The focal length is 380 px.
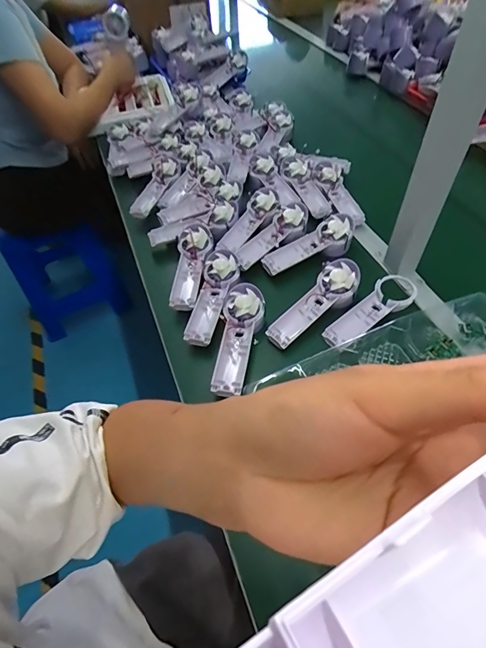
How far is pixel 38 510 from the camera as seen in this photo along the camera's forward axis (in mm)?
250

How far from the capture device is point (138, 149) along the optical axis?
867mm

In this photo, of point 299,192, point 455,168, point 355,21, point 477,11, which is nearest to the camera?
point 477,11

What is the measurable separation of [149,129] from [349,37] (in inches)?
31.79

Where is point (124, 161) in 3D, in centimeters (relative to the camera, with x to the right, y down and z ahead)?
(-26.9, -37.1, 85.4)

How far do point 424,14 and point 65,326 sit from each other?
1.507 meters

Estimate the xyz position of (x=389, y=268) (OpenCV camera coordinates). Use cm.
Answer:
(24.5, -9.3, 62.5)

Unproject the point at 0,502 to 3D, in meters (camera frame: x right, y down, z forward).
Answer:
(-0.153, 0.113, 0.237)

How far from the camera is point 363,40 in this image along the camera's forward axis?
3.915ft

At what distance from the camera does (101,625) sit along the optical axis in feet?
1.396

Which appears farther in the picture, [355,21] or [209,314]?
[355,21]

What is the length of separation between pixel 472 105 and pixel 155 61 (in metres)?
1.235

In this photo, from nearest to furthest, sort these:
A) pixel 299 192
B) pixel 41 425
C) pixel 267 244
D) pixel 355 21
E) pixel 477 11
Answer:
pixel 41 425, pixel 477 11, pixel 267 244, pixel 299 192, pixel 355 21

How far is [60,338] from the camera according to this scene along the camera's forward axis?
4.783 feet

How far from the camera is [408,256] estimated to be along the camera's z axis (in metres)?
0.597

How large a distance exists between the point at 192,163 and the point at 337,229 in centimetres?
37.4

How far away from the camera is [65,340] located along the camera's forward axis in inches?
57.68

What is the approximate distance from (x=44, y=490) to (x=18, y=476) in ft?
0.064

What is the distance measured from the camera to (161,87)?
43.08 inches

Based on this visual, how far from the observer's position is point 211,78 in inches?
42.64

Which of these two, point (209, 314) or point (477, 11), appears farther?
point (209, 314)

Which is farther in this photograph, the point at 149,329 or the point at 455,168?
the point at 149,329

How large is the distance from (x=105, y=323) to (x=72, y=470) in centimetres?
125.6
